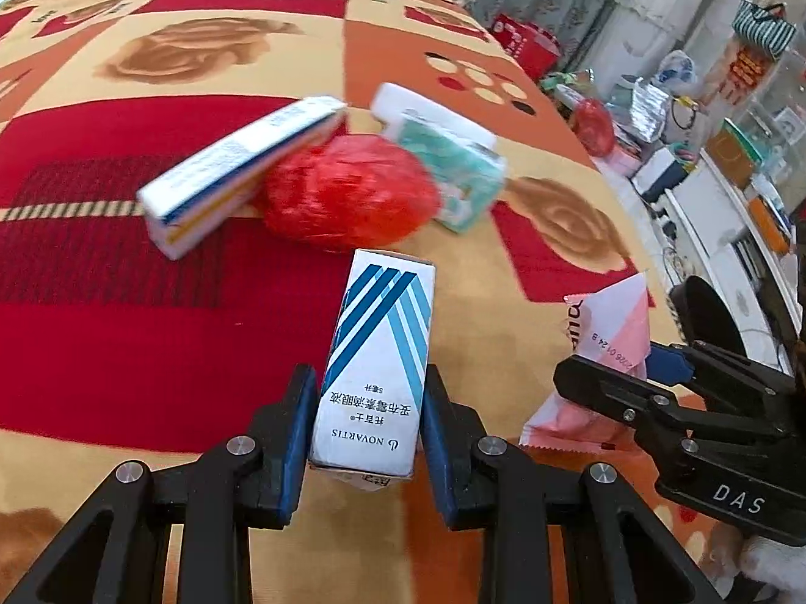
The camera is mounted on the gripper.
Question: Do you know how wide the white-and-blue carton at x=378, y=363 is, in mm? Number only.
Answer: 28

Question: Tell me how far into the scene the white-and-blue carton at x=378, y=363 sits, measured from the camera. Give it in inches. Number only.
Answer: 4.2

